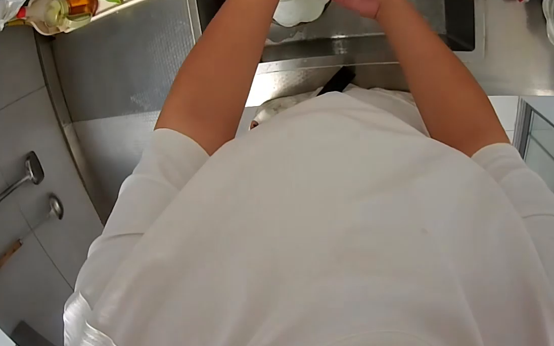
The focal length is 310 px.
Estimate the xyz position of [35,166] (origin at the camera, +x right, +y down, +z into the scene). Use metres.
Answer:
(-0.796, 0.002, 0.796)

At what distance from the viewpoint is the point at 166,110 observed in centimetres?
34.1

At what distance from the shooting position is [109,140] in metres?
0.92

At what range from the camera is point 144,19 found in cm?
68.9

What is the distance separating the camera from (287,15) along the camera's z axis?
2.362 feet

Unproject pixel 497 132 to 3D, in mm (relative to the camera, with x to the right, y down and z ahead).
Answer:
(288, -49, 332)

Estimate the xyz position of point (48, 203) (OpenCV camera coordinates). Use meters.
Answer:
(-0.743, 0.116, 0.806)

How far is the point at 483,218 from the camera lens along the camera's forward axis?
0.20 m

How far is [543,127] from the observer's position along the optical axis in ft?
3.57

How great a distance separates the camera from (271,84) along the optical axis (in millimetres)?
736

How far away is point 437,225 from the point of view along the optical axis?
204mm

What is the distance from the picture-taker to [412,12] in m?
0.38
